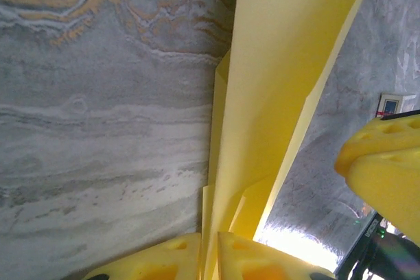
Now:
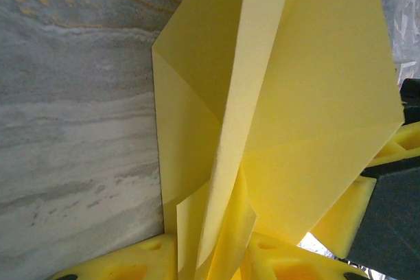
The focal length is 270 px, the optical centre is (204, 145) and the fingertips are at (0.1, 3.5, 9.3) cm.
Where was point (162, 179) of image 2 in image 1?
[208, 176]
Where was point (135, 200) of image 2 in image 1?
[188, 191]
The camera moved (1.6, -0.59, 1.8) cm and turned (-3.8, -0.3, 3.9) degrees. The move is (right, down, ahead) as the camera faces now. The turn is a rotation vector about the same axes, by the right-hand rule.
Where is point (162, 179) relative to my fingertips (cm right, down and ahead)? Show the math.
Match in image 1: (208, 176)
Lens distortion: small
Without the rotation = (208, 176) rotated by (3.8, 0.3, -3.9) degrees = (211, 158)
Shift in x = 211 − 162 = 49 px
Pixels from centre = 211 − 204 = 7 px
Depth = (focal length × move right − pixels from centre × move ahead) ÷ shift = (270 × 1.6 − 7 × 1.8) ÷ 49 = (432 − 12.6) ÷ 49 = 419.4 ÷ 49 = 8.6 cm
Right of the camera = (x − centre x) × depth ÷ focal length = (162 − 204) × 8.6 ÷ 270 = -1.3 cm
Down from the camera = (y − centre y) × depth ÷ focal length = (179 − 145) × 8.6 ÷ 270 = 1.1 cm
From the fingertips = (right, down, depth) − fingertips = (-1.3, 1.1, 8.6) − (0.1, 3.5, 9.3) = (-1.4, -2.4, -0.7) cm
Between the fingers? no
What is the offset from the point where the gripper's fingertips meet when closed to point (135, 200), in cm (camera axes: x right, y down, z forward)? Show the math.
Match in image 1: (188, 191)
Lens distortion: small
Without the rotation = (188, 191) rotated by (3.8, 0.3, -3.9) degrees = (192, 174)
Shift in x = 192 − 135 = 57 px
Pixels from centre = 192 − 204 = -12 px
Depth = (focal length × move right − pixels from centre × move ahead) ÷ shift = (270 × 1.6 − (-12) × 1.8) ÷ 57 = (432 − (-21.6)) ÷ 57 = 453.6 ÷ 57 = 8.0 cm
Right of the camera = (x − centre x) × depth ÷ focal length = (135 − 204) × 8.0 ÷ 270 = -2.0 cm
Down from the camera = (y − centre y) × depth ÷ focal length = (200 − 145) × 8.0 ÷ 270 = 1.6 cm
From the fingertips = (right, down, depth) − fingertips = (-2.0, 1.6, 8.0) − (0.1, 3.5, 9.3) = (-2.1, -1.9, -1.3) cm
Between the fingers? no
